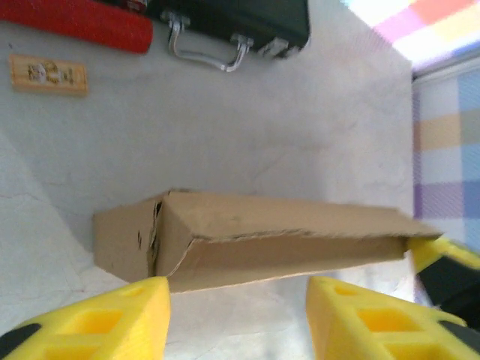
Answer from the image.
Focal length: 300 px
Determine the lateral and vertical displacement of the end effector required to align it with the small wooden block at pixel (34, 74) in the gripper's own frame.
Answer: left by 7.1 in, up by 1.7 in
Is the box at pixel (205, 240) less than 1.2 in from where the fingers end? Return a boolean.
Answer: false
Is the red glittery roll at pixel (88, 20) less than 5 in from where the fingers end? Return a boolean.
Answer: false
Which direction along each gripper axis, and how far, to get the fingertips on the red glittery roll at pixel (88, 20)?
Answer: left by 5.3 in, up by 3.4 in, forward by 9.4 in
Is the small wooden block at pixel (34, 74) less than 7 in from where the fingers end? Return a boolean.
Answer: false
